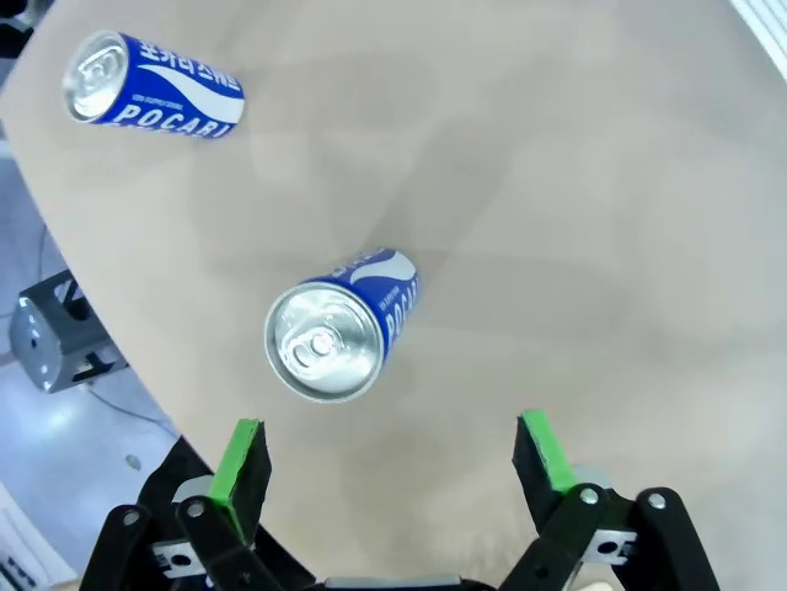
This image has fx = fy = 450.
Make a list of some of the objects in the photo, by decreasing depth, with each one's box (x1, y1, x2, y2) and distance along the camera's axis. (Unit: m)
- blue beverage can: [264, 247, 419, 403], 0.181 m
- blue beverage can: [63, 31, 245, 139], 0.175 m

